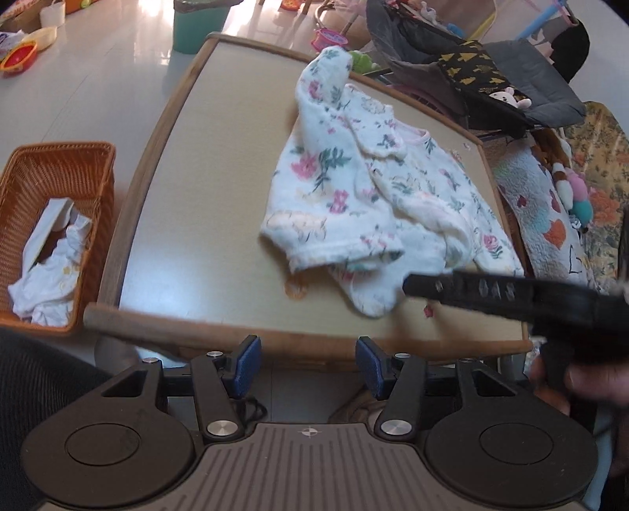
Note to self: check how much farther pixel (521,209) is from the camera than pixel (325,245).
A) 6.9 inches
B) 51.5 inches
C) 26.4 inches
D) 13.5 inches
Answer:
C) 26.4 inches
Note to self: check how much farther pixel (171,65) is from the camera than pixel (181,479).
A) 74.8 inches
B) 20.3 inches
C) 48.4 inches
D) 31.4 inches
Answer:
D) 31.4 inches
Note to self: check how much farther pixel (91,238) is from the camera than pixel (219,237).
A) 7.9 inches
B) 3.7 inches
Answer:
A) 7.9 inches
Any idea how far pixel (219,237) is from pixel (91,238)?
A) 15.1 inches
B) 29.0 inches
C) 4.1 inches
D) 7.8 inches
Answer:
A) 15.1 inches
